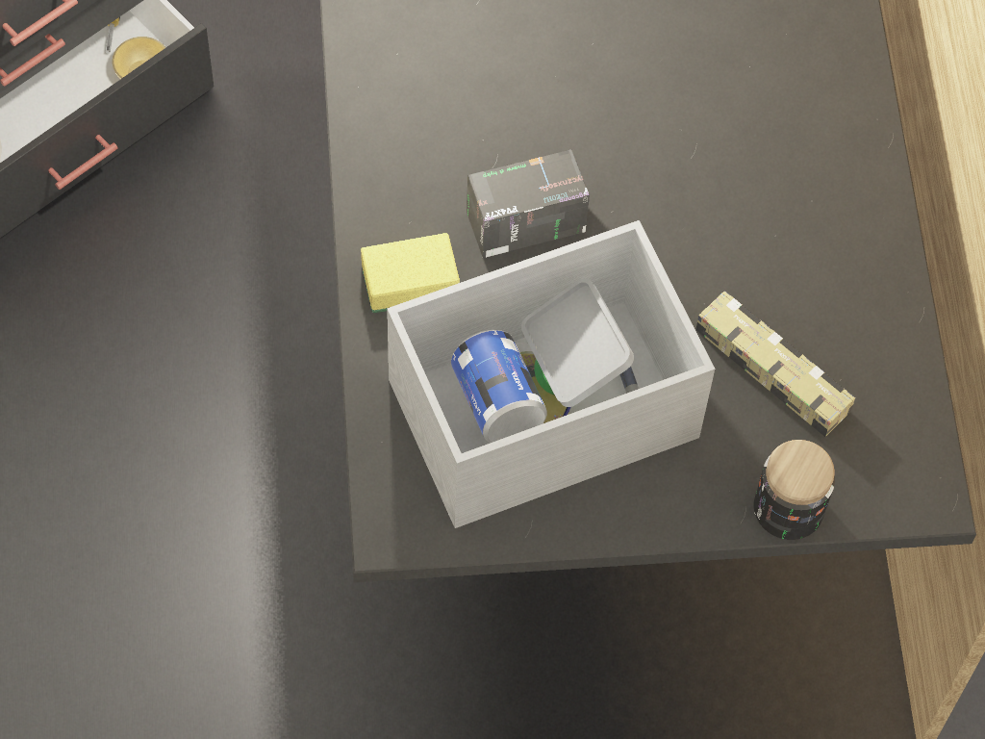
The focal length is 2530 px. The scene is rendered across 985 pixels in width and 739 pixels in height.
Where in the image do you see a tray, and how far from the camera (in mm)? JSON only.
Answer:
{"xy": [577, 343], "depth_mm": 2772}

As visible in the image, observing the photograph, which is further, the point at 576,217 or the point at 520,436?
the point at 576,217

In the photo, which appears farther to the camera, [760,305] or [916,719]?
[916,719]

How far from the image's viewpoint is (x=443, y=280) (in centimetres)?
290.9

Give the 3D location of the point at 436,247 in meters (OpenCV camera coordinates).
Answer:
(-0.065, -0.141, 2.929)

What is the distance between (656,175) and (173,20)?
43.26 inches

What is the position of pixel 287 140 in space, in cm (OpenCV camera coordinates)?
(-31.5, -35.2, 388.1)

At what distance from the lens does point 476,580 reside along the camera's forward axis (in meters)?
3.553

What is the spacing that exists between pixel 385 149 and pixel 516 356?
409 mm

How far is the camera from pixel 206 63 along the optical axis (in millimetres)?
3848

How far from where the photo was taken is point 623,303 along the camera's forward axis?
2.944m

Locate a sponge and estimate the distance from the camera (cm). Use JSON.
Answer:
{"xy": [407, 269], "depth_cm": 291.4}

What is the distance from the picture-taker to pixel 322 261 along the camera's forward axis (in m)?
3.784

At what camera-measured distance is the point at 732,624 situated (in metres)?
3.533

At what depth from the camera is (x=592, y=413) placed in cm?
269.0

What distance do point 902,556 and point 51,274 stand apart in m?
1.315

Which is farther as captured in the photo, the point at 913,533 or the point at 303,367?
the point at 303,367

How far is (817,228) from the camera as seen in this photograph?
300.1 cm

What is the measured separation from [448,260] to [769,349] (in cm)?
38.2
